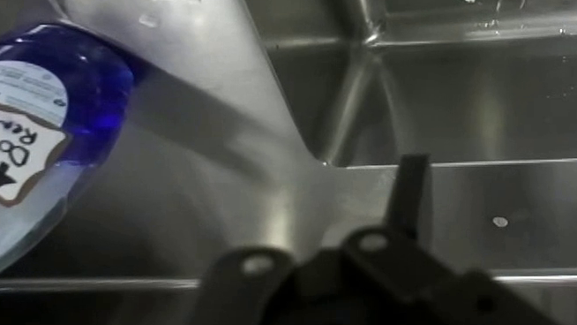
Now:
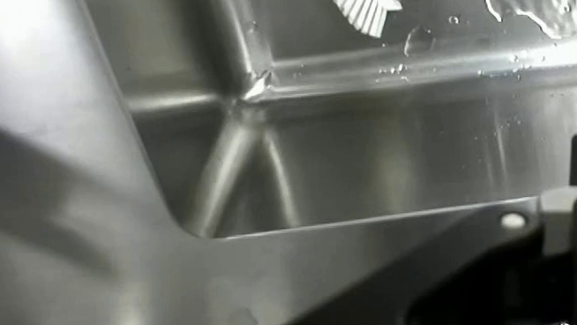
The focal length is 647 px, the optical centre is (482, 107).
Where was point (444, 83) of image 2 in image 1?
[529, 39]
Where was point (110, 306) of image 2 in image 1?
[267, 204]
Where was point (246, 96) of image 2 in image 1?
[365, 41]
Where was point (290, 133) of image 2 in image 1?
[400, 76]
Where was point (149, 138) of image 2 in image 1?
[291, 94]
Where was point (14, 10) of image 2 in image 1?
[199, 8]
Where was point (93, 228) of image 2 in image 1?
[255, 153]
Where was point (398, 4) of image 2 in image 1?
out of view
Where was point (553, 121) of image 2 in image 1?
out of view
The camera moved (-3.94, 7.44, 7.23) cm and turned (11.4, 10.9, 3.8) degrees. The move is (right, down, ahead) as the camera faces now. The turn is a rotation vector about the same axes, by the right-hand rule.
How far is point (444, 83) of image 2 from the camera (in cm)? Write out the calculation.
In image 1: (529, 39)
Lens distortion: small
With the camera's turn undone = (529, 39) rotated by (-11.4, -10.9, -3.8) degrees = (405, 170)
Parallax in y = 170 - 83 = 87 px
Pixels from centre = 170 - 107 = 63 px
Depth = (focal length * move down - pixels from centre * move ahead) / parallax = (647 * 7.44 - 63 * 7.23) / 87 = (4813.68 - 455.49) / 87 = 4358.19 / 87 = 50.1 cm
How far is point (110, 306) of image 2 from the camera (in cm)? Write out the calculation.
In image 1: (267, 204)
Lens distortion: small
With the camera's turn undone = (267, 204) rotated by (-11.4, -10.9, -3.8) degrees = (114, 378)
Parallax in y = 378 - 306 = 72 px
Pixels from centre = 378 - 107 = 271 px
Depth = (focal length * move down - pixels from centre * move ahead) / parallax = (647 * 7.44 - 271 * 7.23) / 72 = (4813.68 - 1959.33) / 72 = 2854.35 / 72 = 39.6 cm
